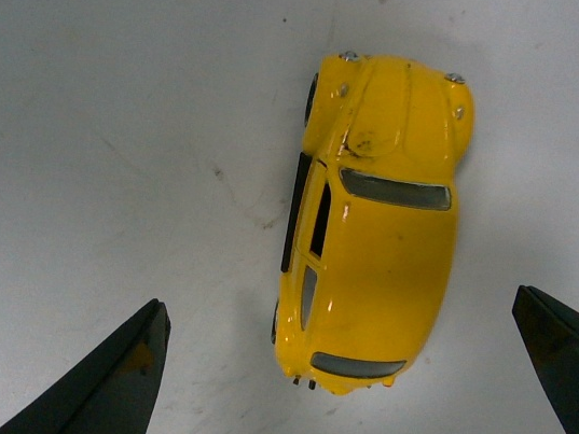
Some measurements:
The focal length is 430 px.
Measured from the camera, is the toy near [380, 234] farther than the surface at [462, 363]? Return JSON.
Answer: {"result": false}
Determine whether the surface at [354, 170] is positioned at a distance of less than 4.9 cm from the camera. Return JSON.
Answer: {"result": false}
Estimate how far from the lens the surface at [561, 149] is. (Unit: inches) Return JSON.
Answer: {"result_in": 5.7}
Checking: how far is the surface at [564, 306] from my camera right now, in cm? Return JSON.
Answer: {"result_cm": 8.8}
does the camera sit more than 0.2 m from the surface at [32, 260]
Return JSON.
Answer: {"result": false}
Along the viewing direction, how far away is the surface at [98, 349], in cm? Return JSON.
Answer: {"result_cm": 7.9}
